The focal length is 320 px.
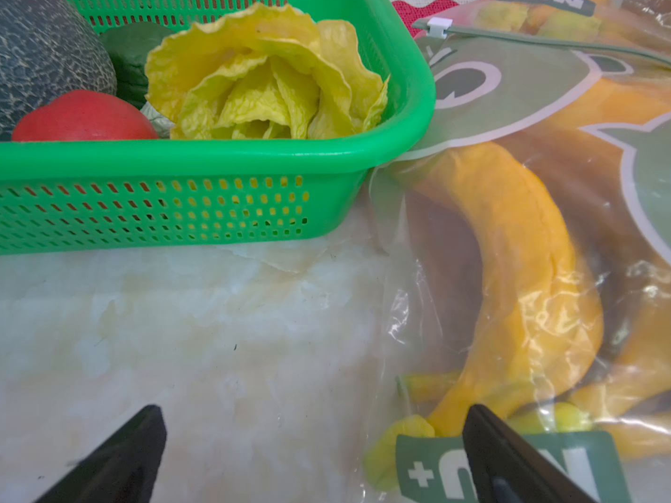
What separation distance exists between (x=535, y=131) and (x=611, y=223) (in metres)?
0.046

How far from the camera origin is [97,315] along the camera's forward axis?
174 millimetres

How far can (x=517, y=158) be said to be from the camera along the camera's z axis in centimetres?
13.4

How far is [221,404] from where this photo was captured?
0.155 m

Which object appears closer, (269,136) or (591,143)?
(591,143)

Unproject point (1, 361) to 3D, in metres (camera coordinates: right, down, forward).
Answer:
(-0.173, 0.054, 0.156)

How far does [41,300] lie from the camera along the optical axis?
0.176 metres

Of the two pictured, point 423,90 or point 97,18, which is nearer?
point 423,90

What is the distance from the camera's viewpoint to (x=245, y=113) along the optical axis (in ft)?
0.535

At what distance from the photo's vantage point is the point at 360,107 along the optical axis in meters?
0.167

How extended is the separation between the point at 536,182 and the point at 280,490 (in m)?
0.159

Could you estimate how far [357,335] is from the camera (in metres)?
0.181

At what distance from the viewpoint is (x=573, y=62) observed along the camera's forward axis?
15.8cm

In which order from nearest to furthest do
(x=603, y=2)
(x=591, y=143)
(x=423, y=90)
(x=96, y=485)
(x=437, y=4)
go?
(x=96, y=485) < (x=591, y=143) < (x=423, y=90) < (x=603, y=2) < (x=437, y=4)

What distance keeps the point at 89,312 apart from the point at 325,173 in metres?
0.155

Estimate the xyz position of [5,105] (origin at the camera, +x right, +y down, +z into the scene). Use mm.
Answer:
(-169, -70, 151)

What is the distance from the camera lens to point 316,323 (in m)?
0.182

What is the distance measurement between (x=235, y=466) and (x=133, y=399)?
0.197ft

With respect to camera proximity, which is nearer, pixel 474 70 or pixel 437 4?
pixel 474 70

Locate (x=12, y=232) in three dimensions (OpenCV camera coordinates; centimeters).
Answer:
(-17.6, -1.0, 16.2)

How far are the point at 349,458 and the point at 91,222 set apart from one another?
0.172 meters

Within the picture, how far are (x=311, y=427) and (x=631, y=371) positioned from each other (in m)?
0.123

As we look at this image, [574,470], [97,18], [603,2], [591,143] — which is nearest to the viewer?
[574,470]
